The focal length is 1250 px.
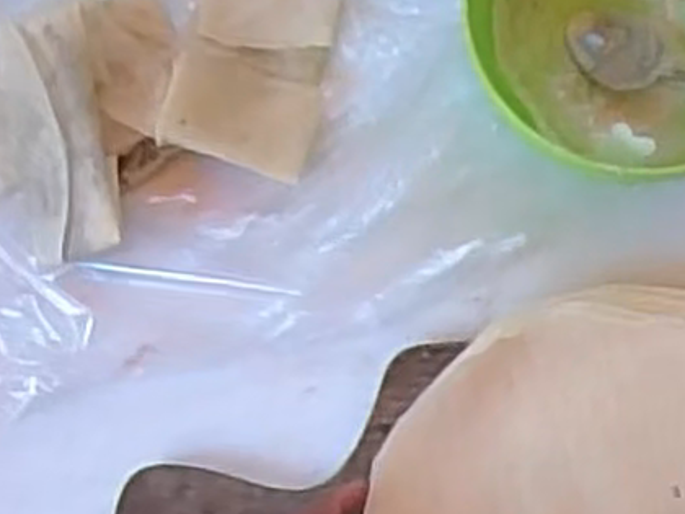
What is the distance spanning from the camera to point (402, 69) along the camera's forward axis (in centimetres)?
61.2

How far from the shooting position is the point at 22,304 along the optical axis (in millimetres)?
594

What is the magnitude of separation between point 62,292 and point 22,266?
0.023 metres

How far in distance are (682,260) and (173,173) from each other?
0.820 ft

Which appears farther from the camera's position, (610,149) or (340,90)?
(340,90)

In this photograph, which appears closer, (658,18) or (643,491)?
(643,491)

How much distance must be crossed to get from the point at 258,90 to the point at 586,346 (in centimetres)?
19.6

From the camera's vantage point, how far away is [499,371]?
54.9 centimetres

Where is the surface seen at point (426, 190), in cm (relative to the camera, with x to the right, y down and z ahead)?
(4.0, -3.1, 58.6)

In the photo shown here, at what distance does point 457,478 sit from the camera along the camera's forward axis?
1.796 ft

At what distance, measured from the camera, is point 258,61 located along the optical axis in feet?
1.987

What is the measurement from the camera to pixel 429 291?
582 mm

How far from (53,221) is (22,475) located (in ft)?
0.387

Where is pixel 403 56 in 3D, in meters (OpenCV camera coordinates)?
(0.030, -0.098, 0.614)

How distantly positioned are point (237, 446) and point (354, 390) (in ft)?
0.197

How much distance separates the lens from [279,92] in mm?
601

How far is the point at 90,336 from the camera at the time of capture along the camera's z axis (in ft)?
1.931

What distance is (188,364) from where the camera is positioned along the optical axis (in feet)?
1.903

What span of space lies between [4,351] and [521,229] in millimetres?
249

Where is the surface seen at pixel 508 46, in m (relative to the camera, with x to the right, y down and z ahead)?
(0.077, -0.098, 0.585)
